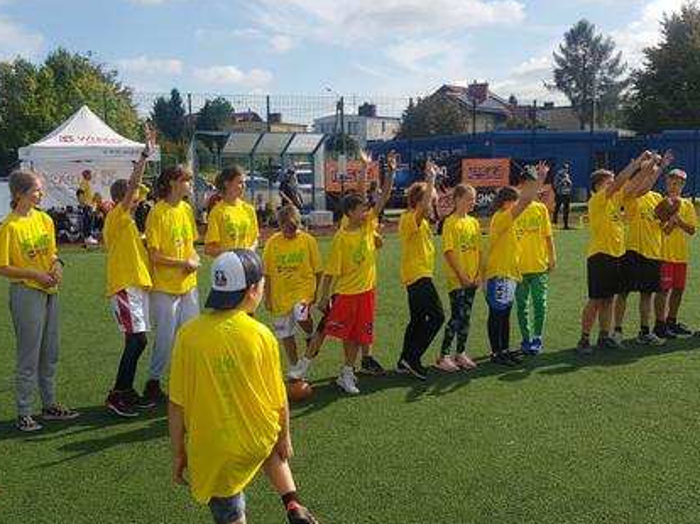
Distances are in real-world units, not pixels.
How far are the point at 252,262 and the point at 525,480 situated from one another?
8.93ft

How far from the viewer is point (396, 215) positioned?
92.2 ft

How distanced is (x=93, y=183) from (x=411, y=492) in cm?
2023

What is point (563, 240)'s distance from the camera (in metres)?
18.9

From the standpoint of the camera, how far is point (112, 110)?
1786 inches

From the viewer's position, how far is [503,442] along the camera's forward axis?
5.48m

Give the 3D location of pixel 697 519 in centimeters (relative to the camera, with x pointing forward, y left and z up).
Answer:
(428, -199, -148)

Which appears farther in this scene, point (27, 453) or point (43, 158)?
point (43, 158)

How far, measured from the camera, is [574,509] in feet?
14.5

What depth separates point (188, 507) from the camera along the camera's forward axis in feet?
14.6

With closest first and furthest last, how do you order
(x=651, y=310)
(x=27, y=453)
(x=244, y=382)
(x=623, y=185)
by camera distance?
(x=244, y=382), (x=27, y=453), (x=623, y=185), (x=651, y=310)

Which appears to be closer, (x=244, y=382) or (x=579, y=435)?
(x=244, y=382)

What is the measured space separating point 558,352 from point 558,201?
16187mm

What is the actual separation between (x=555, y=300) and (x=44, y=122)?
127ft

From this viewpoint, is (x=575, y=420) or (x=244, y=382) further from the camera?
(x=575, y=420)

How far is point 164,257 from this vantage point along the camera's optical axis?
19.8 feet

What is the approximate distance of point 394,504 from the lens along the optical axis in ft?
14.8

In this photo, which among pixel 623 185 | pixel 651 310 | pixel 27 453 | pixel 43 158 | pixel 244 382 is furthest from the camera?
pixel 43 158

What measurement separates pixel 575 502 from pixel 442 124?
5245 cm

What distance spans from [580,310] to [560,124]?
2741 inches

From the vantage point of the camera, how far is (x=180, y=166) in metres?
6.14

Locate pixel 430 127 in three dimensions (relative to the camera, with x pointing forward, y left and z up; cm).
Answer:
(5539, -592, 993)

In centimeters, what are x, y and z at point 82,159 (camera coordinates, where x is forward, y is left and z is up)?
(2152, 784, 299)
